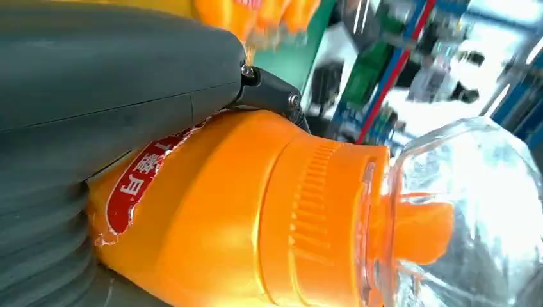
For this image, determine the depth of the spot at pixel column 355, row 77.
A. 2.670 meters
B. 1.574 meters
A

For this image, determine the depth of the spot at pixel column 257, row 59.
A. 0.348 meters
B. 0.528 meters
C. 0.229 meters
B

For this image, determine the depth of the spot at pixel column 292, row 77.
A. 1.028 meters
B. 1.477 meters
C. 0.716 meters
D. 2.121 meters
C

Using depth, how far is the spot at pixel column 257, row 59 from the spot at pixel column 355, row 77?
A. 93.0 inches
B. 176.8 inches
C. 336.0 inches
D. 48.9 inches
A

